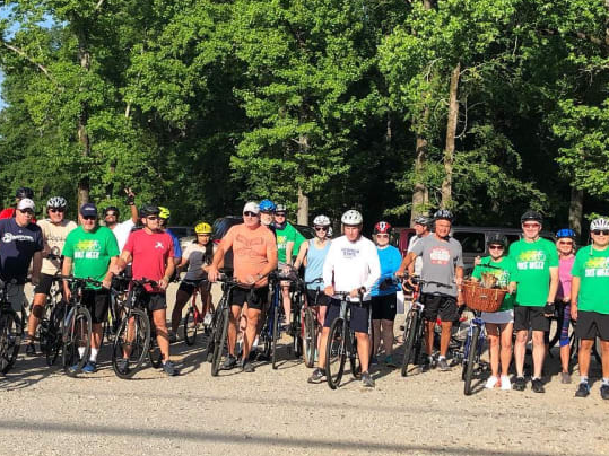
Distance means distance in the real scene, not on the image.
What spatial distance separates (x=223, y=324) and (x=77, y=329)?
1.68 meters

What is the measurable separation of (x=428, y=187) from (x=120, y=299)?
22.6m

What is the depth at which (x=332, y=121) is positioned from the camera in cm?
3515

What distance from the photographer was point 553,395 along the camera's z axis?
984 centimetres

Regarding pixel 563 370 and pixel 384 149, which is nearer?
pixel 563 370

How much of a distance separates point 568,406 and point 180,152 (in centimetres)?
3878

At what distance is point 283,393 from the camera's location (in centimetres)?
949

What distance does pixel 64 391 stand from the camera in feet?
30.0

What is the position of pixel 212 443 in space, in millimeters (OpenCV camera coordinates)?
(-732, 1719, 7111)

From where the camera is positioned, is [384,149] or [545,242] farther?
[384,149]

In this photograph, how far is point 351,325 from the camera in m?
10.2

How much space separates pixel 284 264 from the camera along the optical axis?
12.3 meters

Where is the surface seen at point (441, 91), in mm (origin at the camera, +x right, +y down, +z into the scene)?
(4715, -4699, 30873)

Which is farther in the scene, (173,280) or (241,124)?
(241,124)

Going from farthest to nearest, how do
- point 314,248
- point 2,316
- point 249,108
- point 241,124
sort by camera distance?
point 241,124 → point 249,108 → point 314,248 → point 2,316

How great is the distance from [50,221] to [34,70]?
95.9 ft

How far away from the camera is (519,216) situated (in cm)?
3659

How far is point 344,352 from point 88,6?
30.4 meters

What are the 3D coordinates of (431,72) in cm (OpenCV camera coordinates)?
(416, -511, 2943)

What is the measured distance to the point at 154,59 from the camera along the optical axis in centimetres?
3828

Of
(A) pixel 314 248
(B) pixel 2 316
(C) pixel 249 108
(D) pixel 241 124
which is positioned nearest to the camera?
(B) pixel 2 316

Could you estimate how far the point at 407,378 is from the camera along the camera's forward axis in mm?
10700

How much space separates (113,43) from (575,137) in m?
21.6
